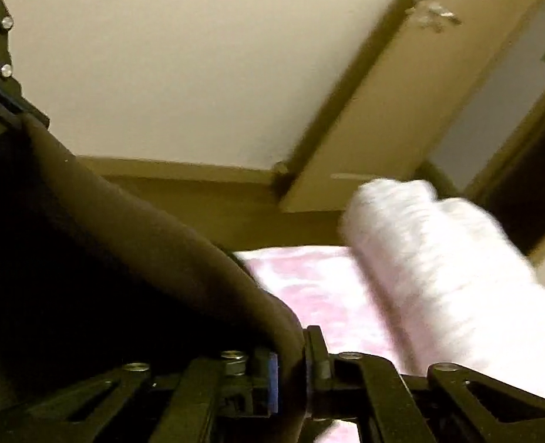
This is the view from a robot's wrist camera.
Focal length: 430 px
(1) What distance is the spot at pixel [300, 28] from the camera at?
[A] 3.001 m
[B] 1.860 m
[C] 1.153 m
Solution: C
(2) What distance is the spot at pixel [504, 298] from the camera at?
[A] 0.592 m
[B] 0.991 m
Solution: A
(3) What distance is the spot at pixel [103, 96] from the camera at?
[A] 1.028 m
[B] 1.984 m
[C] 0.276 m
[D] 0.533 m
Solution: A
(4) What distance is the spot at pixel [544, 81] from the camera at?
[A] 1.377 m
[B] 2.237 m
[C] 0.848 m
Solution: B
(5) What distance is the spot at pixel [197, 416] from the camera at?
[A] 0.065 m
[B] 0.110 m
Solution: A
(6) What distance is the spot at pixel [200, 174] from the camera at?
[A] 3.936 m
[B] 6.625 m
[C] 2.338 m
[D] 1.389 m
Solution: D
